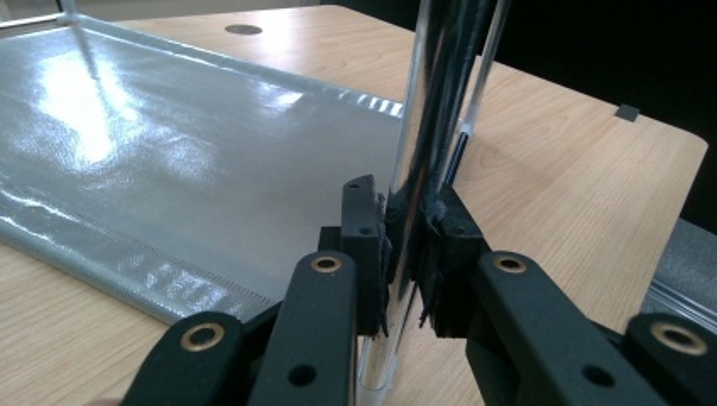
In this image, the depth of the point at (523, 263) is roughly 7 centimeters.
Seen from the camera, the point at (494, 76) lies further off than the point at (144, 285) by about 30 centimeters.
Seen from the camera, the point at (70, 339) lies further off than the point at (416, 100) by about 7 centimeters.
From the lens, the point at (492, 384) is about 7 centimeters away.
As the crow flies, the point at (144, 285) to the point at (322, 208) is 10 centimeters.
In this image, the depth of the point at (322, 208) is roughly 23 centimeters.
